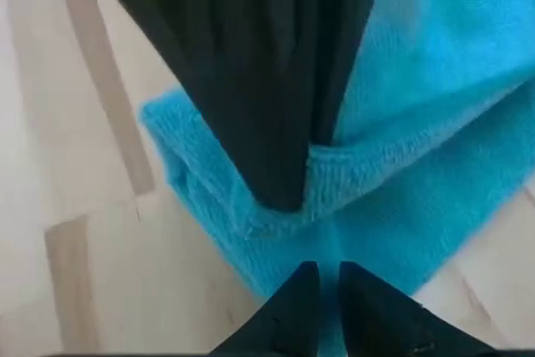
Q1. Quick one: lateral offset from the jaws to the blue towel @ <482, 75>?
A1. Approximately 6.9 centimeters to the right.

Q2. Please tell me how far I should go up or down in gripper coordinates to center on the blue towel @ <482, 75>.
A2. It's 5.4 centimeters up.

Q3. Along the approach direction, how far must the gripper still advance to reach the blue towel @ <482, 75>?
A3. Around 6.8 centimeters to go.

